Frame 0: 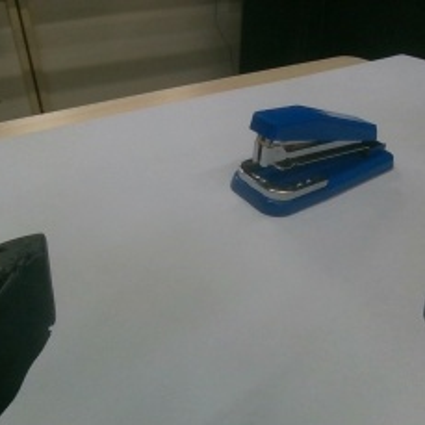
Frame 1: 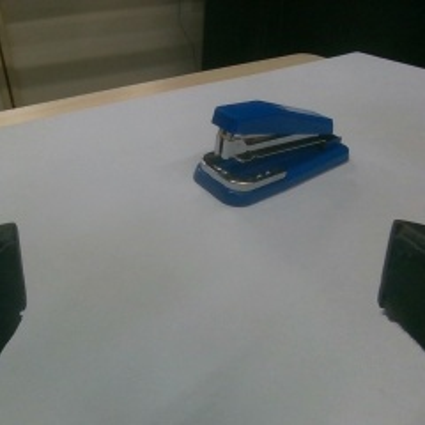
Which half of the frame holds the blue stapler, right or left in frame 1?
right
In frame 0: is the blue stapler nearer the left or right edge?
right
